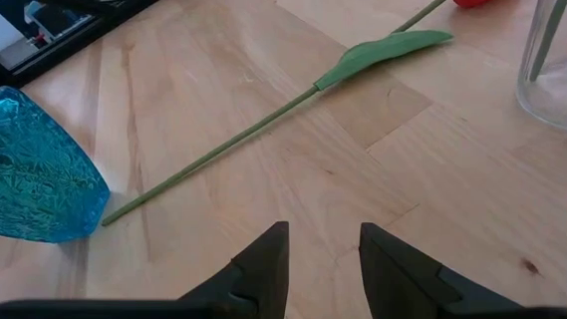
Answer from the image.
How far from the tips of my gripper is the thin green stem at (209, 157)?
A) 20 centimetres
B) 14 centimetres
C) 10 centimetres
B) 14 centimetres
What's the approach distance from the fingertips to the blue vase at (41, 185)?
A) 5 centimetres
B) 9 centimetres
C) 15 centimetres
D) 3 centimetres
B) 9 centimetres
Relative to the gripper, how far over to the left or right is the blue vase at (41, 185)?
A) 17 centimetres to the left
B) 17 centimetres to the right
A) 17 centimetres to the left
